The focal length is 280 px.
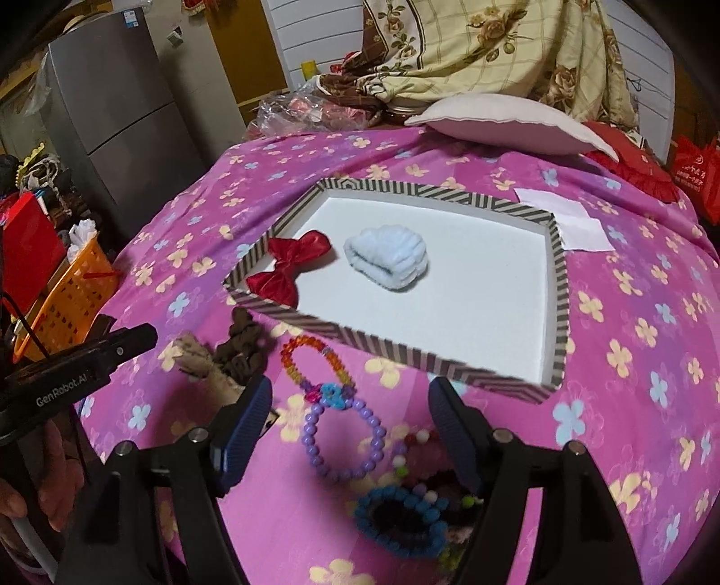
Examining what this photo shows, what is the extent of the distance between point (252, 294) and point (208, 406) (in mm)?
119

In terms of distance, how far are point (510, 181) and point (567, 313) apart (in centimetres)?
29.6

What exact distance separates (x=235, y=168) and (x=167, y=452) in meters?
0.718

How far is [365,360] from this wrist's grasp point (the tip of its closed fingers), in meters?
0.105

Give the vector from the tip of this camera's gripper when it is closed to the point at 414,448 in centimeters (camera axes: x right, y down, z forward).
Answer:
(4.8, 6.6, 4.9)

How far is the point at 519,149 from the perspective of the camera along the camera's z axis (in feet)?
1.296

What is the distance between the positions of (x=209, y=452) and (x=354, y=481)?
0.141 meters

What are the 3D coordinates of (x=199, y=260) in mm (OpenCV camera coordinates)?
(-226, -73, 373)

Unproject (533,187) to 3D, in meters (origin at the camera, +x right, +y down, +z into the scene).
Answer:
(0.304, -0.196, 0.342)

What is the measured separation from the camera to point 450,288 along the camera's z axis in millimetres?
257

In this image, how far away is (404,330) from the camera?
0.789ft

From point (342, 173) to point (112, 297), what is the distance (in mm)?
504

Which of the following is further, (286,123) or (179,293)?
(286,123)

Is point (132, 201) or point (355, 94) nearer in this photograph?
point (355, 94)

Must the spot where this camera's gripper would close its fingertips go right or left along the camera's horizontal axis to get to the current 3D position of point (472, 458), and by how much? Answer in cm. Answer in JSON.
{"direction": "right", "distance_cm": 3.7}

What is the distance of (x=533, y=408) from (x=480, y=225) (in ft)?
0.745

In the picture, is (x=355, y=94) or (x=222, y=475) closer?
(x=222, y=475)

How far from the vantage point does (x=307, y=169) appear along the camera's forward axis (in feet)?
1.700

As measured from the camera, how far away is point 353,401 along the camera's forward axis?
0.680 ft

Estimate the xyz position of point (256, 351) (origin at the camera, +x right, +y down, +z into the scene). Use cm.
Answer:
(-8.5, 4.1, 24.7)

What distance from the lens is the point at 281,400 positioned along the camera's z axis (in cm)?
22.5

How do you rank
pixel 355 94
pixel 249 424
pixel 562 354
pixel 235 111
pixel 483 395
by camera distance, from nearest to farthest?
1. pixel 249 424
2. pixel 562 354
3. pixel 483 395
4. pixel 355 94
5. pixel 235 111

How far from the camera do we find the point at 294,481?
17.9 cm

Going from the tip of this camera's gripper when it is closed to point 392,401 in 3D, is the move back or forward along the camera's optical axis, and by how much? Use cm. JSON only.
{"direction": "forward", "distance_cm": 7.7}

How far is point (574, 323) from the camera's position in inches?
7.92

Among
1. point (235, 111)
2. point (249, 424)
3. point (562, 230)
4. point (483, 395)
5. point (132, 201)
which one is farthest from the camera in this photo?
point (235, 111)

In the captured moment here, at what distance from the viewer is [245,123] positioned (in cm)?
116.5
